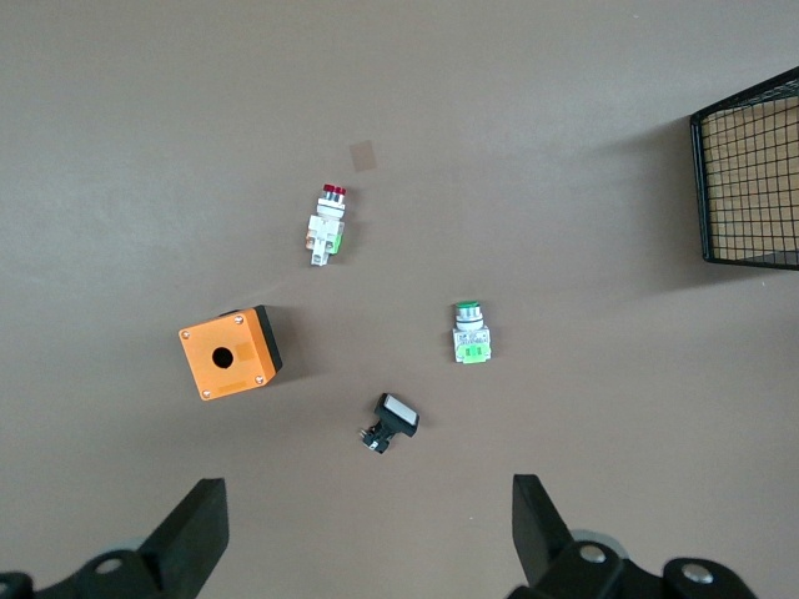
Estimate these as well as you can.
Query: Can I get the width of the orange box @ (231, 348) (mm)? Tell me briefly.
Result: Width-wise, the orange box @ (231, 348) comes in at 86 millimetres.
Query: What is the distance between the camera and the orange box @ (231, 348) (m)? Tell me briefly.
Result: The z-distance from the camera to the orange box @ (231, 348) is 0.475 metres.
